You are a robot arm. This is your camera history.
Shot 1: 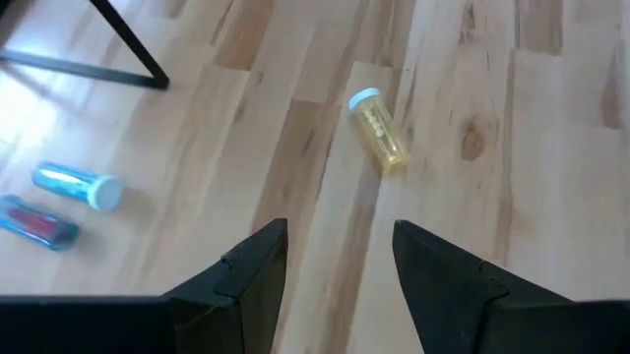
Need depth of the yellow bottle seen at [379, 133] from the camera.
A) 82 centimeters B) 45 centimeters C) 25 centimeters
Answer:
C) 25 centimeters
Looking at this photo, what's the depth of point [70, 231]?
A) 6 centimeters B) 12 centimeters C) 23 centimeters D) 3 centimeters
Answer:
C) 23 centimeters
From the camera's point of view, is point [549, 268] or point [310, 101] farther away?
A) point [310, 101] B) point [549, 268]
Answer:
A) point [310, 101]
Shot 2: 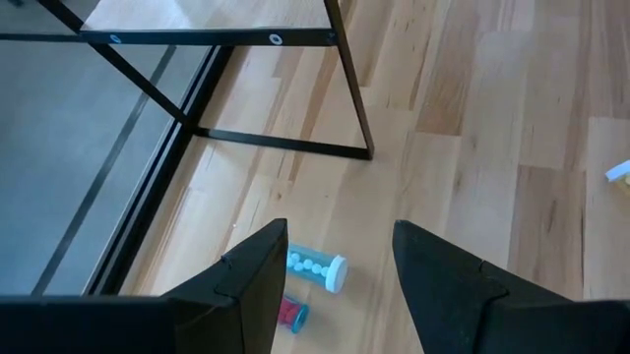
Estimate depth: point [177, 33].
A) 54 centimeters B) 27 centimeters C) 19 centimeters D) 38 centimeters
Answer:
C) 19 centimeters
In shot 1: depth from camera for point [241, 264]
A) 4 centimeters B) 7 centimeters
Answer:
B) 7 centimeters
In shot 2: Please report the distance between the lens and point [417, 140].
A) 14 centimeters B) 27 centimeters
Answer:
B) 27 centimeters
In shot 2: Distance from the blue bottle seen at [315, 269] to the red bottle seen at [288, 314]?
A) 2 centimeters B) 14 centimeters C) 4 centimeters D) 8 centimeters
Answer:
C) 4 centimeters
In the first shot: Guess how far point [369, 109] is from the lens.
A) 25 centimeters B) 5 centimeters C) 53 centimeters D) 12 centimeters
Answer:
A) 25 centimeters
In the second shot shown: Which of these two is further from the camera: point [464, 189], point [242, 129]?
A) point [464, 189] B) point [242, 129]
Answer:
B) point [242, 129]
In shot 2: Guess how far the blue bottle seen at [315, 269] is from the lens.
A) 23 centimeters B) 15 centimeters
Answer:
A) 23 centimeters
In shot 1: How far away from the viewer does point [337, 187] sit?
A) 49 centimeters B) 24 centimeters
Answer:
B) 24 centimeters
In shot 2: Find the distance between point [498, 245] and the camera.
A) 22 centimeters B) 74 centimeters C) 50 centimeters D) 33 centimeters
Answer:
A) 22 centimeters
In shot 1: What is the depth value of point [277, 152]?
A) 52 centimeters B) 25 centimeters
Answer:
B) 25 centimeters
